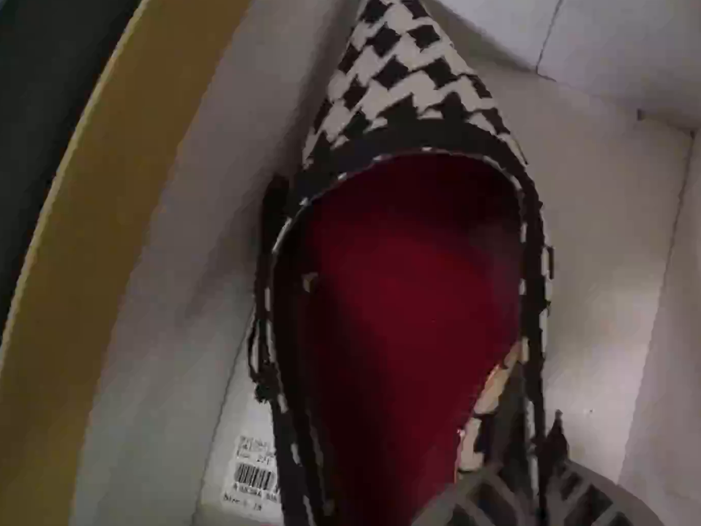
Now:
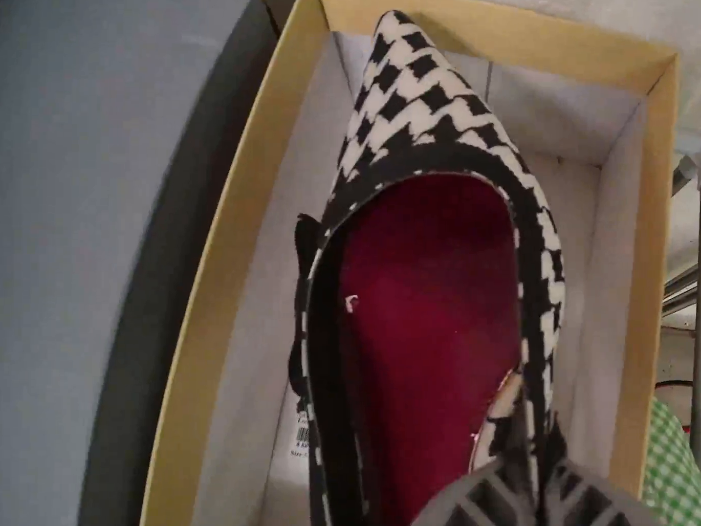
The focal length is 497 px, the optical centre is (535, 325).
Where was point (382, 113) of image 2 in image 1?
moved
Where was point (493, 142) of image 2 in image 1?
moved
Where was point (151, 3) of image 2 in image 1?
out of view
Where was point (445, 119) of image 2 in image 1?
moved
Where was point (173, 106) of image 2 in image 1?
out of view
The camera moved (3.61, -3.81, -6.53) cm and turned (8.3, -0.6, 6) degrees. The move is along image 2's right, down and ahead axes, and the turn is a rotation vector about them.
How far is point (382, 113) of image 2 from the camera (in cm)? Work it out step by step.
Match in image 1: it moved, so can't triangulate
Depth by eye ≈ 14.1 cm
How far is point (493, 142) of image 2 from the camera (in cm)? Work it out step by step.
Match in image 1: it moved, so can't triangulate
Depth by eye ≈ 13.1 cm
